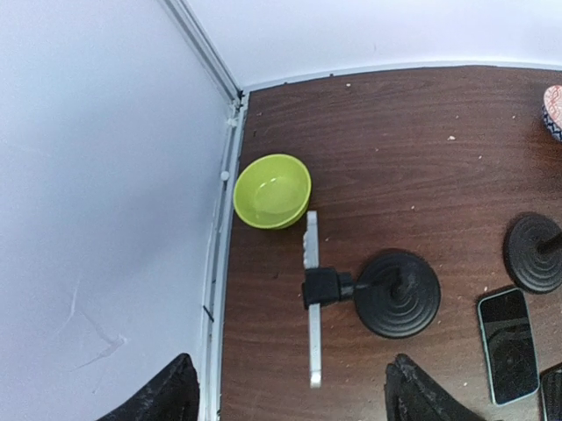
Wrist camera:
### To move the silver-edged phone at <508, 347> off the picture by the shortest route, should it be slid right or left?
right

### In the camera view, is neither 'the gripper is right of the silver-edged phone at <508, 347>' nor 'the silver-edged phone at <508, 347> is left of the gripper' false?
no

